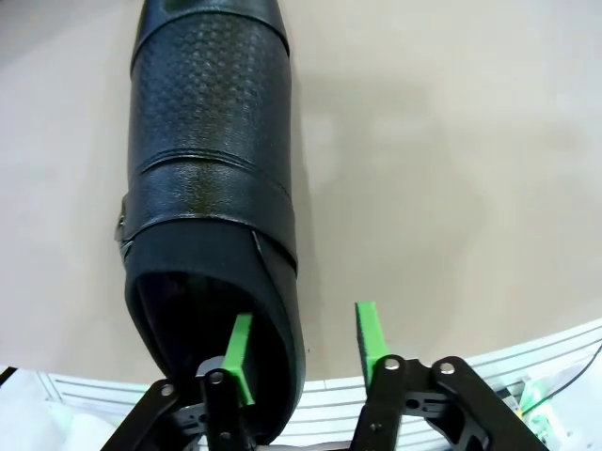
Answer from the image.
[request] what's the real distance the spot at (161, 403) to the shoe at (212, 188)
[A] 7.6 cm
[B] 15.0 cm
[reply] A
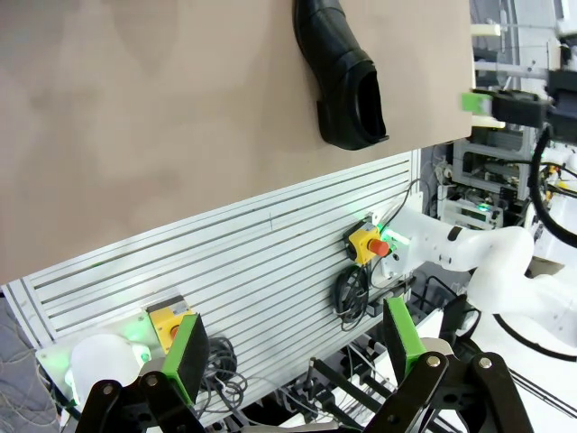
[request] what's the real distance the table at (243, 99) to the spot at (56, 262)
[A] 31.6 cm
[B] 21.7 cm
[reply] A
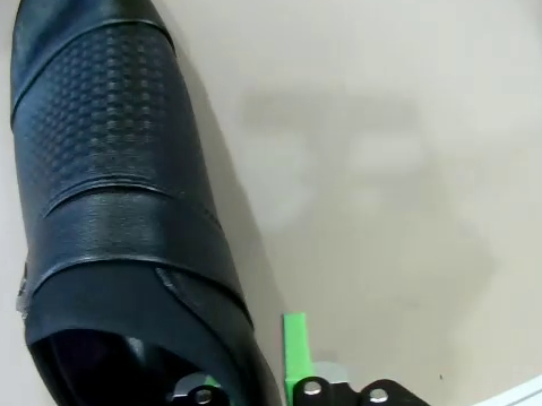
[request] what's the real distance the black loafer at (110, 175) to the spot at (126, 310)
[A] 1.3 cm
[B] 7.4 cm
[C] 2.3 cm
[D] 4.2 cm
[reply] D
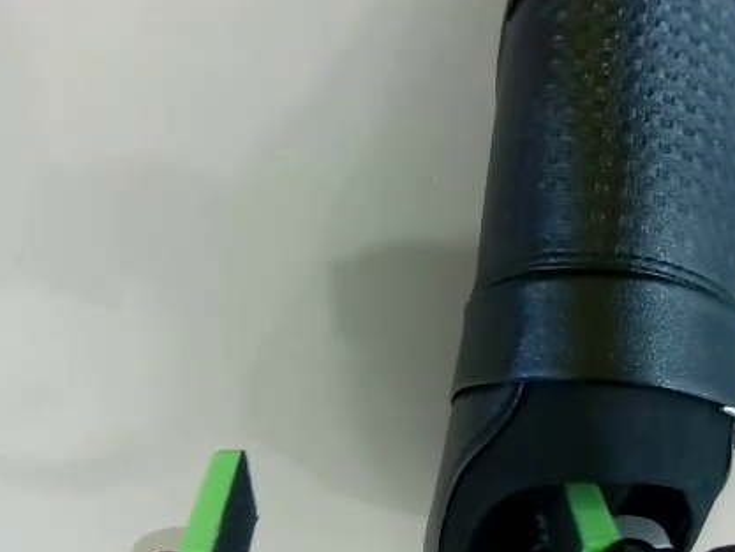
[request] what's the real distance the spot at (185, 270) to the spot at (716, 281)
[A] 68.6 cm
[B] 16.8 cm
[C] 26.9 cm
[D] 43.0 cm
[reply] B
